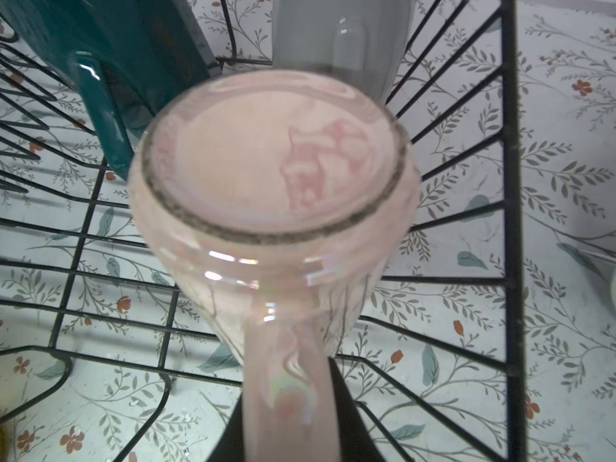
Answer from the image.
[request] From the tips of the fingers, how far forward along the approach axis is the dark teal mug at (x=128, y=50)?
Options: 4.1 cm | 8.5 cm
[reply] 8.5 cm
[request] Left/right offset of the dark teal mug at (x=128, y=50) with respect to the end effector?
Options: 8.3 cm left | 8.3 cm right
[reply] 8.3 cm left
[request] Gripper-frame vertical error to the dark teal mug at (x=128, y=50)?
Options: 10.3 cm down | 10.3 cm up
[reply] 10.3 cm up
